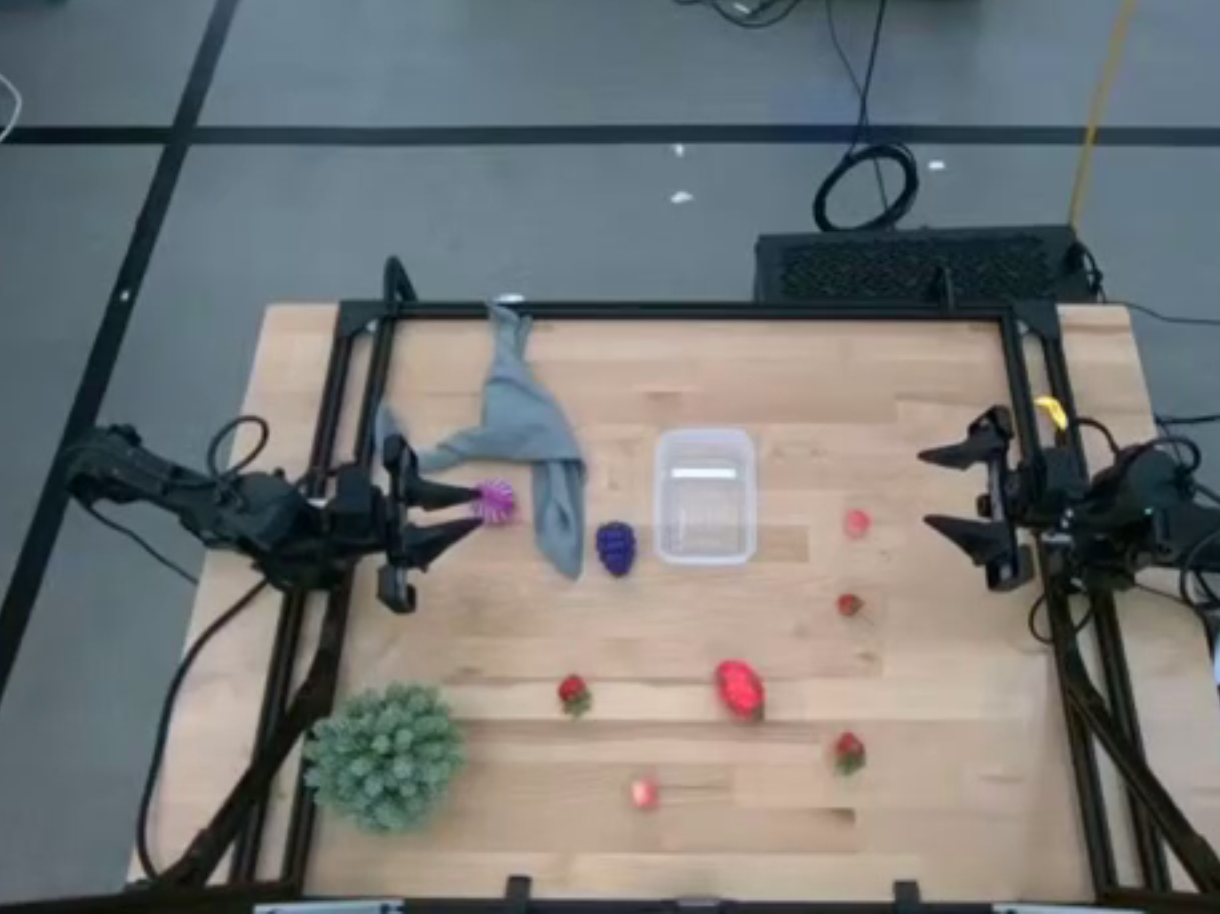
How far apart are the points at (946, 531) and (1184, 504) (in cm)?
26.1
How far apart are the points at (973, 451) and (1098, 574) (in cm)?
21.3
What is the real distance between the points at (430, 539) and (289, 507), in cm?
13.1
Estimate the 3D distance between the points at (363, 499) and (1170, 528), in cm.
79.2
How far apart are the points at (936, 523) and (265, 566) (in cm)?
70.3
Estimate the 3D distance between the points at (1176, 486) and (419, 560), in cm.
72.2
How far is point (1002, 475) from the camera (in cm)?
84.8
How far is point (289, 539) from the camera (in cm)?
80.1
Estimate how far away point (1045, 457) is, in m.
0.791
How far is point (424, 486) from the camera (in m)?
0.856
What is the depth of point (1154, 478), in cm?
77.9
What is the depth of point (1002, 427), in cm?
85.2
